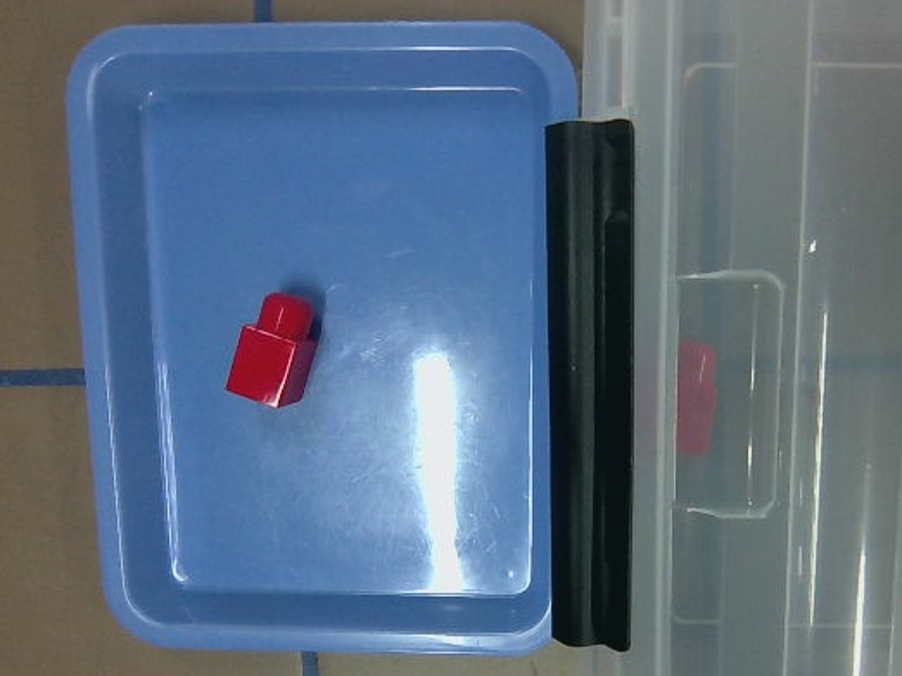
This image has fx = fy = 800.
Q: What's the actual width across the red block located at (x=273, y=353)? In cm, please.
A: 3.9 centimetres
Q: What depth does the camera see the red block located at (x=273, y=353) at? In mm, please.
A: 419 millimetres
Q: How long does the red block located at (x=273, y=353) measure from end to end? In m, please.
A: 0.058 metres
